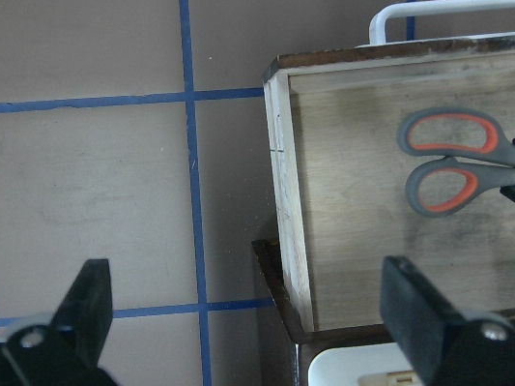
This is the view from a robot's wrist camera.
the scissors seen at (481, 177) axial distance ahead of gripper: 22.0 centimeters.
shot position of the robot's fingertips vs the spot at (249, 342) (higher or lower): Higher.
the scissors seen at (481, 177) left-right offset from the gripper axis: 20.6 centimeters right.
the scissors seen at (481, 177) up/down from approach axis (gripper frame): 2.7 centimeters down.
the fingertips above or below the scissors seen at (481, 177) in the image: Below.
